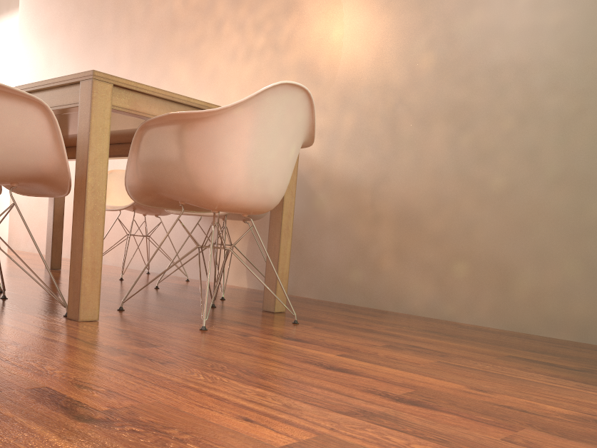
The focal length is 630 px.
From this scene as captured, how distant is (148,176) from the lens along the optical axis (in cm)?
233

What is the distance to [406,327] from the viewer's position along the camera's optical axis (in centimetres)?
265

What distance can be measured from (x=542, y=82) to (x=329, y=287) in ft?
4.83

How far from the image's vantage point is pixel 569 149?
2760 millimetres

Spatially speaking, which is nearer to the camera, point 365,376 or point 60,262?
point 365,376

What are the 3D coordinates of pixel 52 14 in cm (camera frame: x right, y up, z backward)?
(-220, 186, -577)

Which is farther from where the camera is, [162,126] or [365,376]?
[162,126]

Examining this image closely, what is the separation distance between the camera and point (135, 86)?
7.11 feet

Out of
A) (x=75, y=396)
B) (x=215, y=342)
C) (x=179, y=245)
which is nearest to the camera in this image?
(x=75, y=396)

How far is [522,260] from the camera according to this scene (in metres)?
2.84

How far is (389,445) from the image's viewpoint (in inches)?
40.4

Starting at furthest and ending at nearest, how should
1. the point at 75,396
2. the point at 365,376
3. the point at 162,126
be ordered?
the point at 162,126, the point at 365,376, the point at 75,396

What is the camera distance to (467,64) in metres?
3.10

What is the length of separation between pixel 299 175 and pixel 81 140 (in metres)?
1.81

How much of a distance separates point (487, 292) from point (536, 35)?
3.78ft

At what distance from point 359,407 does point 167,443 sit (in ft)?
1.50

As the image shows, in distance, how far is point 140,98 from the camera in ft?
7.22

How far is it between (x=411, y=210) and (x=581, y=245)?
83cm

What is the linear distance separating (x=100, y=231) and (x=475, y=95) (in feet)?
6.19

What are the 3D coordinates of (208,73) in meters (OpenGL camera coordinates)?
(-0.60, 1.00, -4.33)

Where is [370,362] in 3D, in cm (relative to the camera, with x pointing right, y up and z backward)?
(21, -39, -177)

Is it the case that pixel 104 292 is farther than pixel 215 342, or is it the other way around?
pixel 104 292

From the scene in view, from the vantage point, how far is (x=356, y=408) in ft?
4.09
